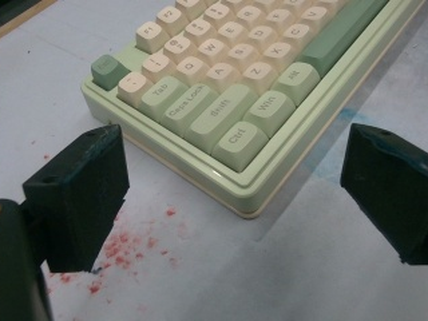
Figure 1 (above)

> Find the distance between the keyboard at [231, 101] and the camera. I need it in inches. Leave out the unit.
5.7
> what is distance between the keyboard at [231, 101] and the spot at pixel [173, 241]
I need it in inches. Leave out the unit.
3.0
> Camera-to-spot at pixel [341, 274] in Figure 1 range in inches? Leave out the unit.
4.6
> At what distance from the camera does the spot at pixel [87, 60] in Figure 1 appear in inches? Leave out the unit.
10.4
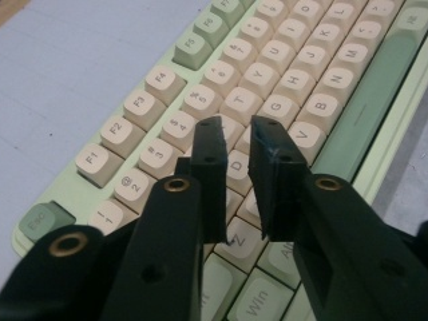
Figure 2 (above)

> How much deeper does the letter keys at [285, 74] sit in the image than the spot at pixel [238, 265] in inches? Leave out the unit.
1.5
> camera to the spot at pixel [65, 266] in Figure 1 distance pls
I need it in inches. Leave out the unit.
2.9
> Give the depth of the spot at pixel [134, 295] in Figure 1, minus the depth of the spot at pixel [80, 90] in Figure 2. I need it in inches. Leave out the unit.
-3.9
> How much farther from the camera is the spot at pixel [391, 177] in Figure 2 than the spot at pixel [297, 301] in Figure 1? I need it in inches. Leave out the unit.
1.2
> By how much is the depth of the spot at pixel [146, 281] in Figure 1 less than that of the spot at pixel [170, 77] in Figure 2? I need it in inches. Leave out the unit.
1.0
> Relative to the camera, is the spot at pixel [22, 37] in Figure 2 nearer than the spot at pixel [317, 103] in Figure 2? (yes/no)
No
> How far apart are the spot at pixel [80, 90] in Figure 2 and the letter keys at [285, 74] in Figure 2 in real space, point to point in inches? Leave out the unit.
6.4
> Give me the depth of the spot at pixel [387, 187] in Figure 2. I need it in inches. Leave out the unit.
5.6
